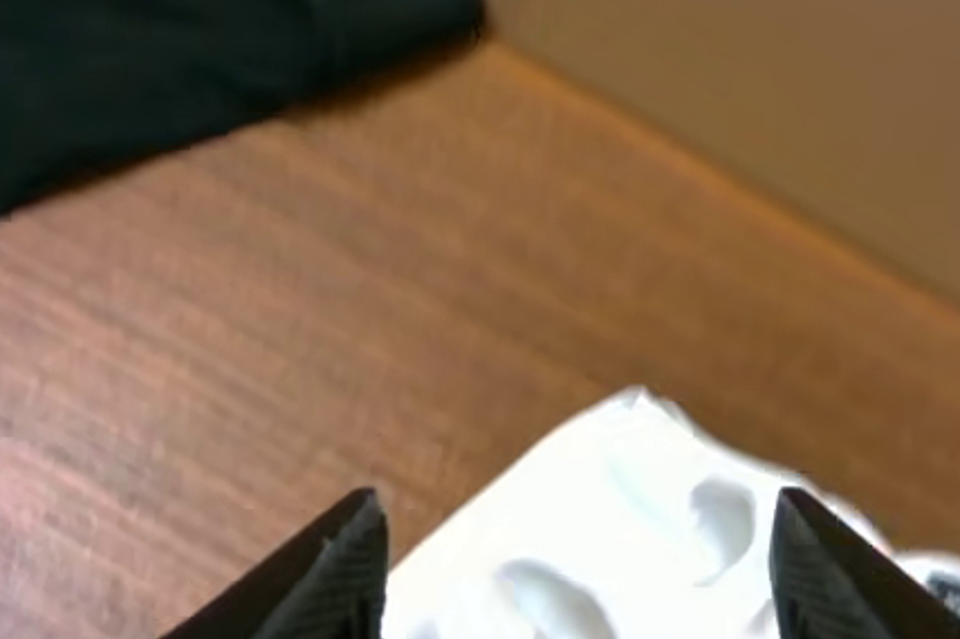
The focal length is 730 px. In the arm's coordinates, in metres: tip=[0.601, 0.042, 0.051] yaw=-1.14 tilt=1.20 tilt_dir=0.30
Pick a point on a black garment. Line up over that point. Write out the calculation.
Black garment: pixel (120, 1)
Going straight down, the gripper lands at: (489, 634)
Offset right in the image ≈ -0.118 m
Offset up in the image ≈ 0.147 m
Image right, in the arm's axes = (cos(yaw), sin(yaw)) = (cos(-1.14), sin(-1.14)) = (0.418, -0.909)
Image up, in the arm's axes = (-sin(yaw), cos(yaw)) = (0.909, 0.418)
Move = offset right × image right + offset up × image up = -0.118 × (0.418, -0.909) + 0.147 × (0.909, 0.418) = (0.084, 0.169) m
Goal = tip + move = (0.601, 0.042) + (0.084, 0.169) = (0.685, 0.211) m
Distance to move = √(0.084² + 0.169²) = 0.189 m
Lined up to begin with (within 0.02 m)? 0.189 ≥ 0.02, so no
